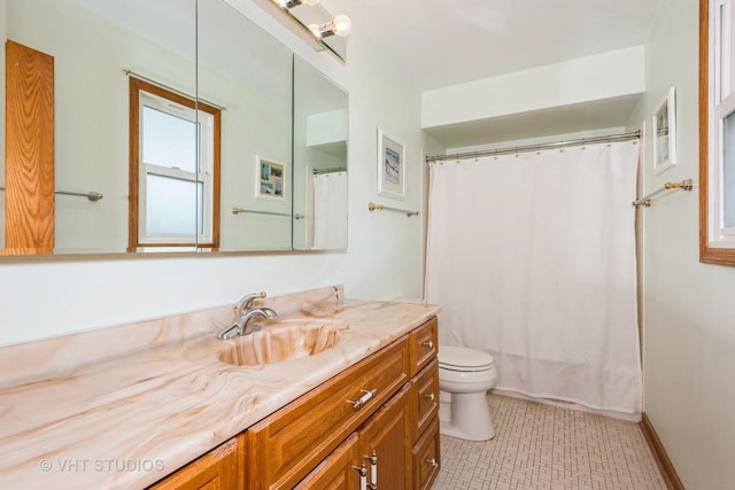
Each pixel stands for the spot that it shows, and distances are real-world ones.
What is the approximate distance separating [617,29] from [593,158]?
757mm

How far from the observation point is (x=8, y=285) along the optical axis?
2.49 ft

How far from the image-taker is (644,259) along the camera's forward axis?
86.1 inches

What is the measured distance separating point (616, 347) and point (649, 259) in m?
0.62

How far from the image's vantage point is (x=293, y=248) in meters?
1.55

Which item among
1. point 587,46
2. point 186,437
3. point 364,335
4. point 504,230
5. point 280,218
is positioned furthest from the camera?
point 504,230

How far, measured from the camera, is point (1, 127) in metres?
0.73

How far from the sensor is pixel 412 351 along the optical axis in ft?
4.45

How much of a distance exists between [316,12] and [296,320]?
135 cm

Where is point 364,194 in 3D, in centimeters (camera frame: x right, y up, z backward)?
(-2, 29, -205)

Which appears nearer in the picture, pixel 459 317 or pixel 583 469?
pixel 583 469

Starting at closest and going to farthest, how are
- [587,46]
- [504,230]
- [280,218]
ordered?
1. [280,218]
2. [587,46]
3. [504,230]

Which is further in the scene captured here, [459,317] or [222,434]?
[459,317]

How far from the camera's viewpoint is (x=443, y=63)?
2381 millimetres

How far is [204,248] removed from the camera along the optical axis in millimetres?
1169

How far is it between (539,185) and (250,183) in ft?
6.74

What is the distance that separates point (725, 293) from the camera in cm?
114

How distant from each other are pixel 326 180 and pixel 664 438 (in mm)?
2116

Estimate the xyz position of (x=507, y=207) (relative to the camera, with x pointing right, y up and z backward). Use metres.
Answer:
(1.03, 0.28, -2.66)

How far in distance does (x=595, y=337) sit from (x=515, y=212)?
3.23ft

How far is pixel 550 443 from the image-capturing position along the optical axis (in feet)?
6.61

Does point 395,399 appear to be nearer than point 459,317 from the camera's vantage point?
Yes

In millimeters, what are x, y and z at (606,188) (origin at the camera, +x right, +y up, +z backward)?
(1576, 370, -2369)
